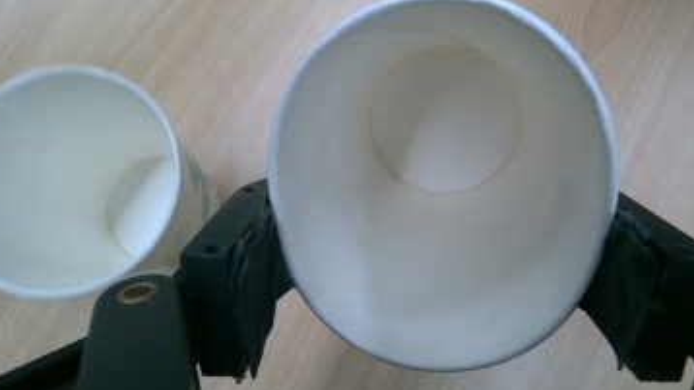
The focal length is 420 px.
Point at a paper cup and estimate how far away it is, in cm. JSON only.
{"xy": [444, 175], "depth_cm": 14.2}
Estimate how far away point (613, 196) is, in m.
0.080
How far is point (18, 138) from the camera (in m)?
0.144
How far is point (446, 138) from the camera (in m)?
0.135
